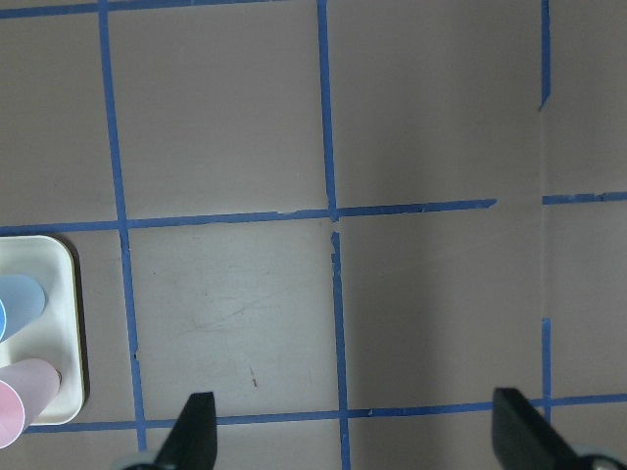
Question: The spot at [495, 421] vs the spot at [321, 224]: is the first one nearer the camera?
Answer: yes

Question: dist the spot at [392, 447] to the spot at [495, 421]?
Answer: 44.5 centimeters

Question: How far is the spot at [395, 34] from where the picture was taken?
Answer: 49.6 centimeters

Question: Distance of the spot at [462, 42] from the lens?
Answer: 49.7 centimeters

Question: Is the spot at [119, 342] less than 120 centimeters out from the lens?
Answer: yes

